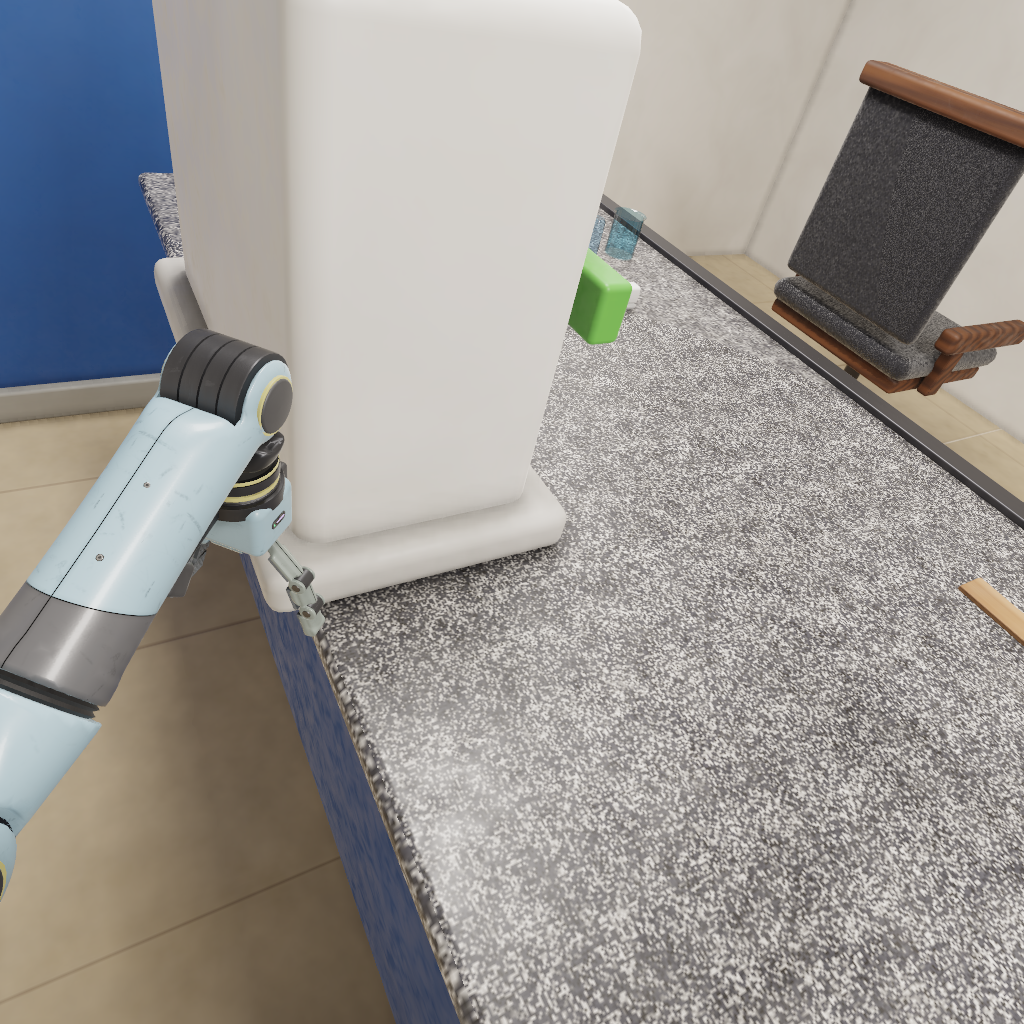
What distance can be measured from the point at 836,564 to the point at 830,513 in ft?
0.372

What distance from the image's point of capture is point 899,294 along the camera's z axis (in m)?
2.104

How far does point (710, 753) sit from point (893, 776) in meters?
0.199

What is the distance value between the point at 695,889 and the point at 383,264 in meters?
0.582

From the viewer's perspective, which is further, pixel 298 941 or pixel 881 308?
pixel 881 308

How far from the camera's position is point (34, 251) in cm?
176.2

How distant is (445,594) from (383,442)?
7.96 inches

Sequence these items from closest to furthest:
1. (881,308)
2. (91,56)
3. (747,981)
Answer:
1. (747,981)
2. (91,56)
3. (881,308)

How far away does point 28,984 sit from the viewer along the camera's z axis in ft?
3.612

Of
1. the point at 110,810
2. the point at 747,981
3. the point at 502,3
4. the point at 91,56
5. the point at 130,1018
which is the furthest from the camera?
the point at 91,56

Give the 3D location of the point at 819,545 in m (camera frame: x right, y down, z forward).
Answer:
(0.430, 0.047, 0.987)

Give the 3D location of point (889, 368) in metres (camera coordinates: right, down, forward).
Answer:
(1.176, -0.447, 2.197)

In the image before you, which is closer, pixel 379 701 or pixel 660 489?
pixel 379 701

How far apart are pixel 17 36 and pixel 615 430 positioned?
153.7cm

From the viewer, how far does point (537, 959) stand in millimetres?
544

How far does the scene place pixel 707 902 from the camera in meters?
0.600

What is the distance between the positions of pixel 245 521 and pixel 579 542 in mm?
472

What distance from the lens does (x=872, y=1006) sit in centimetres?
56.5

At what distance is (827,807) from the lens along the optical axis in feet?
2.258

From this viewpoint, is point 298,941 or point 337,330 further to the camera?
point 298,941

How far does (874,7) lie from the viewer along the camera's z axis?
3.272 metres

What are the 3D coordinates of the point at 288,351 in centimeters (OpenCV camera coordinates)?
(-18.8, -13.5, 59.3)

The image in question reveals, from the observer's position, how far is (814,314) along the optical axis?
2.388 metres
